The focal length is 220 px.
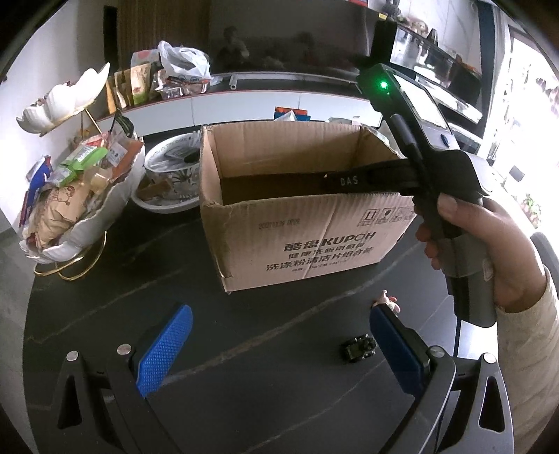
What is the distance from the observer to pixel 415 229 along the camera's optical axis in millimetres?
365

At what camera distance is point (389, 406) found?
7.12 inches

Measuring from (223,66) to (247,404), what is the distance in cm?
162.0

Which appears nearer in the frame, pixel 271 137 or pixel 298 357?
pixel 298 357

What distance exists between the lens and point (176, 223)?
32.4 centimetres

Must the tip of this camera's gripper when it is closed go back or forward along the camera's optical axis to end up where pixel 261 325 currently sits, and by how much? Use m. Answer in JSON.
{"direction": "forward", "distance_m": 0.112}

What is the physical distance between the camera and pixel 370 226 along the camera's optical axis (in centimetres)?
20.8

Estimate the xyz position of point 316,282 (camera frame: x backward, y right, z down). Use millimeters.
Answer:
(-284, 48, 53)

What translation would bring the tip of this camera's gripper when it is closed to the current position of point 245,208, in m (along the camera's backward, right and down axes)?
(-0.018, -0.024, -0.059)

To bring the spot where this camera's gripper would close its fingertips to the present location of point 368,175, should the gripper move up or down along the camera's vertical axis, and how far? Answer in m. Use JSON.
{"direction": "up", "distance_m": 0.083}

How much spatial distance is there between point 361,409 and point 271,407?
10.4cm

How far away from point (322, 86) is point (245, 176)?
4.640 feet

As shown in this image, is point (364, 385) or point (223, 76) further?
point (223, 76)

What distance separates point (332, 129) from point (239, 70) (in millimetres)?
1339

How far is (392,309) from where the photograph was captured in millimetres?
252

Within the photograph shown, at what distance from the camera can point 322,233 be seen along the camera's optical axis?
0.199 meters

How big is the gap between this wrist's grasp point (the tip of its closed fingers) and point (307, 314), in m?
0.140

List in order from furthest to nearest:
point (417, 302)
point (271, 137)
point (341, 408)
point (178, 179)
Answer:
point (178, 179), point (417, 302), point (271, 137), point (341, 408)

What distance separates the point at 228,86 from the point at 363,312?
138.0 centimetres

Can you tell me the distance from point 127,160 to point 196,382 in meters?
0.299

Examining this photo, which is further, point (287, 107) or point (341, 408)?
point (287, 107)

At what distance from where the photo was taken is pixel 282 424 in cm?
17.1

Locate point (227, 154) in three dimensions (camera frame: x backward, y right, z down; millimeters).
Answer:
(-250, -66, -111)

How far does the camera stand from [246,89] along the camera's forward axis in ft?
3.328

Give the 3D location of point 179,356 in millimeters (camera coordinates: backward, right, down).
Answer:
(-206, -116, 132)

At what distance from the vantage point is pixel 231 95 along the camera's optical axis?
0.999 metres

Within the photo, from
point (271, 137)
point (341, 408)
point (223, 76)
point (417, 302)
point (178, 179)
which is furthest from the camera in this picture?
point (223, 76)
